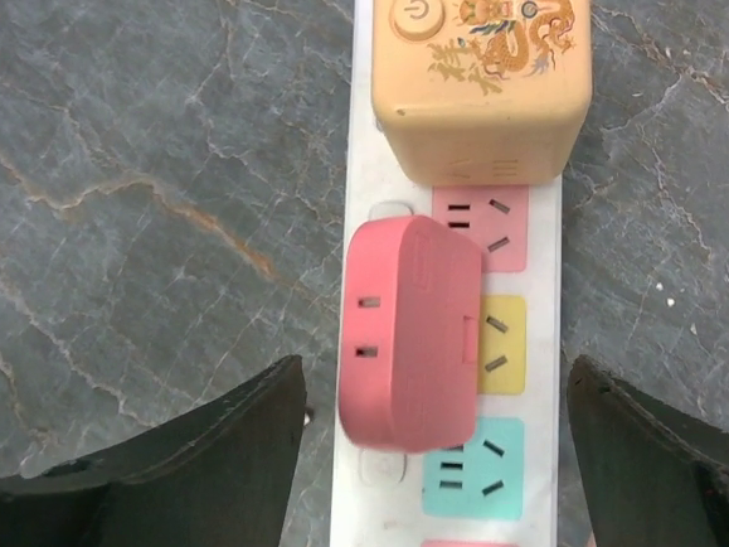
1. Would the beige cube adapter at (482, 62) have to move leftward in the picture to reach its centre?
Yes
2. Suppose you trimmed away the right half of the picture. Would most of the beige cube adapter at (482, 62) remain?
No
